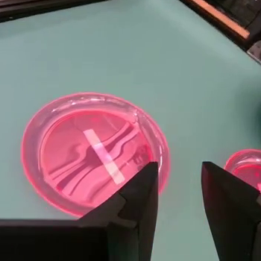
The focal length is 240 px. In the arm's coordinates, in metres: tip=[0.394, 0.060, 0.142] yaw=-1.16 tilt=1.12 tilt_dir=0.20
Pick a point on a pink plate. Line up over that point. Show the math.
Pink plate: at (95, 153)
Where the gripper would land: (105, 252)
Offset right in the picture ~ -0.025 m
Offset up in the picture ~ 0.095 m
Picture right, in the arm's axes = (cos(yaw), sin(yaw)) = (cos(-1.16), sin(-1.16)) = (0.399, -0.917)
Picture up, in the arm's axes = (-sin(yaw), cos(yaw)) = (0.917, 0.399)
Move = offset right * picture right + offset up * picture up = -0.025 * (0.399, -0.917) + 0.095 * (0.917, 0.399) = (0.077, 0.061) m
Goal = tip + move = (0.394, 0.060) + (0.077, 0.061) = (0.471, 0.121) m
Distance to move = sqrt(0.077**2 + 0.061**2) = 0.098 m
Lined up before the move (within 0.02 m)? 0.098 >= 0.02, so no
